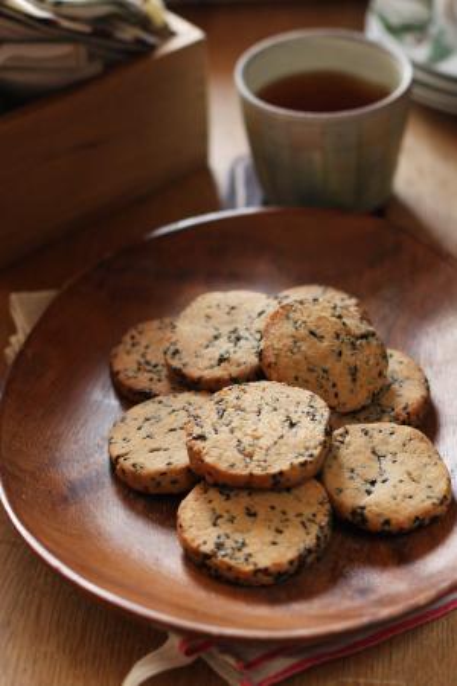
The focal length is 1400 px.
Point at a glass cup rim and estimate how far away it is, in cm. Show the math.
Location: (322, 34)
Opposite edges: (233, 72), (412, 75)
Size in the image = √((412 − 233)² + (75 − 72)²) = 179 px
True size ≈ 8.4 cm
Distance from the camera = focal length × true size ÷ size in the image = 1400 × 8.4 ÷ 179 = 65.7 cm
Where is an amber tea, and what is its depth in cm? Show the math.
Location: (322, 92)
Opposite edges: (258, 92), (387, 92)
Size in the image = 387 − 258 = 129 px
True size ≈ 6.4 cm
Distance from the camera = focal length × true size ÷ size in the image = 1400 × 6.4 ÷ 129 = 69.5 cm
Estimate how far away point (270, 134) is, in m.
0.655
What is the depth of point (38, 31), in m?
0.628
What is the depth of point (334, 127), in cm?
63.9
